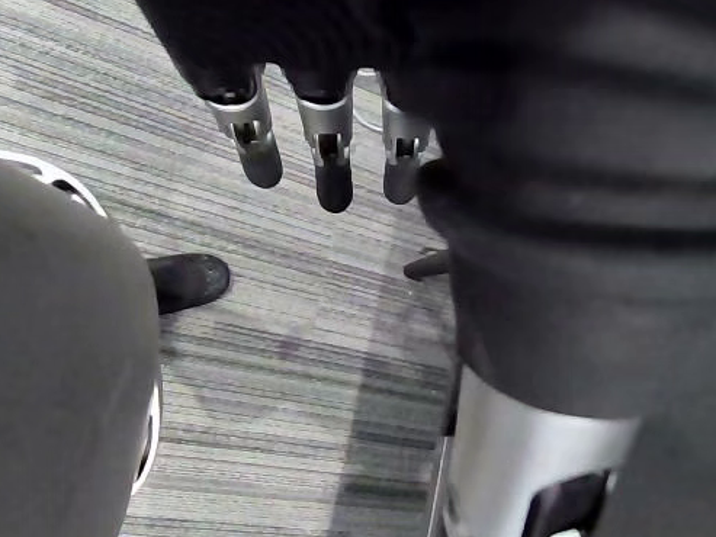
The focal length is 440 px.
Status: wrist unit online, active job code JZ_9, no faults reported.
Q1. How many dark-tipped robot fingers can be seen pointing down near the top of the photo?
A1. Three

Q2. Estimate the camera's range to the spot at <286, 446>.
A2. approximately 60.3 cm

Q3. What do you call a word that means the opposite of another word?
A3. An antonym

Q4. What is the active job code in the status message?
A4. JZ_9

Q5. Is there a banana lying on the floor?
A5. No, there is no banana on the floor.

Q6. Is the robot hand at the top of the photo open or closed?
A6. Open, fingers extended

